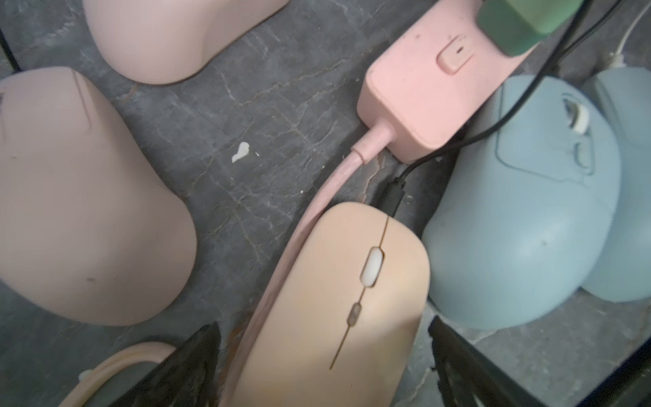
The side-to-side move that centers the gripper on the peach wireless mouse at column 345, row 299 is 0.8 cm to the right.
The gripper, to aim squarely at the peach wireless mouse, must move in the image up.
